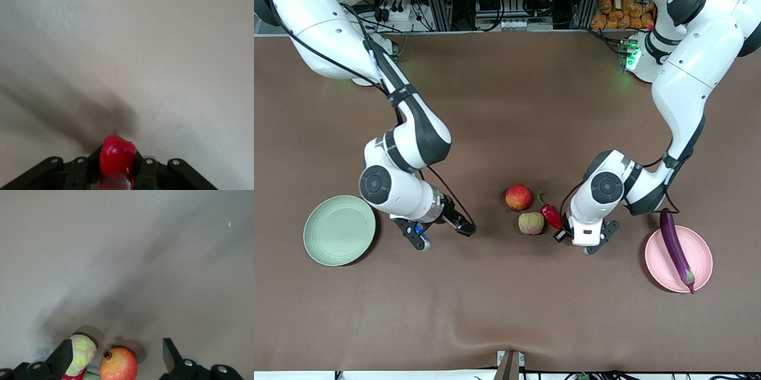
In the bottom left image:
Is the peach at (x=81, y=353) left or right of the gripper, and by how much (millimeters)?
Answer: left by 76 millimeters
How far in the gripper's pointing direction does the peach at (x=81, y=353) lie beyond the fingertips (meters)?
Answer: 0.117 meters
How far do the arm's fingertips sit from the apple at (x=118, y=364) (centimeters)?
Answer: 15.1 centimeters
